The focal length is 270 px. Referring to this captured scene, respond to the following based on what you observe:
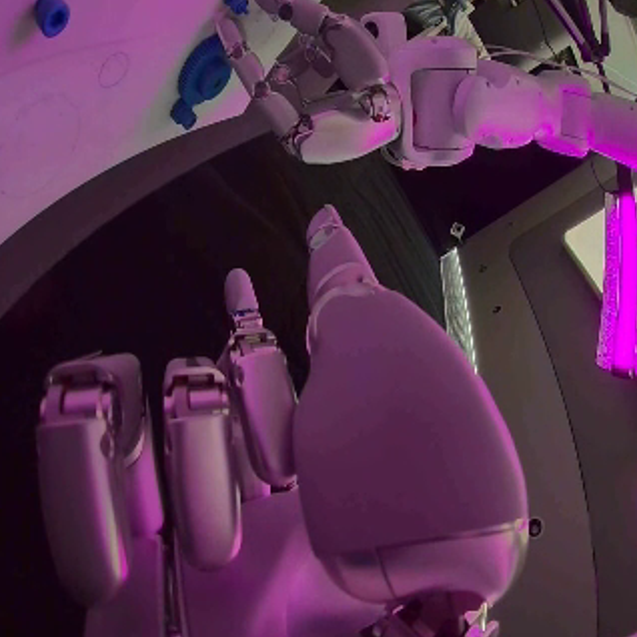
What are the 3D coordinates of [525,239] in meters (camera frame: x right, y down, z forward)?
(2.010, -0.631, 2.139)

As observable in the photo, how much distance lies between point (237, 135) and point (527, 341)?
223.0 centimetres

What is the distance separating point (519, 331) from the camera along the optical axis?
5.966 feet

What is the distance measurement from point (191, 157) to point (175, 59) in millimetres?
234

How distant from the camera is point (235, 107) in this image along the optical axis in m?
0.328

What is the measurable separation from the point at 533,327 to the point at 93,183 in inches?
97.45

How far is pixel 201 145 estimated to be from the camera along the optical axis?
1.229 feet

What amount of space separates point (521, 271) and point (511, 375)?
0.853m

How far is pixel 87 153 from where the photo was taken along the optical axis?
149 mm

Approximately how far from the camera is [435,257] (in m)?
2.755

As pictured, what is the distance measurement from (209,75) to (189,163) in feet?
0.731

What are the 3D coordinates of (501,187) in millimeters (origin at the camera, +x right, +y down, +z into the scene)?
(1892, -1098, 2307)

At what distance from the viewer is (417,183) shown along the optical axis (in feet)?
7.841

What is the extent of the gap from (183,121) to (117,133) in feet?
0.226

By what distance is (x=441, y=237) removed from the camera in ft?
8.955

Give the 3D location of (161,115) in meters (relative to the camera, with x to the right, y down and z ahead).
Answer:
(-0.145, -0.154, 0.201)

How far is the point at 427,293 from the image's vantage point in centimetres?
219.6

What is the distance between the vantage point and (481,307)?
217.8cm
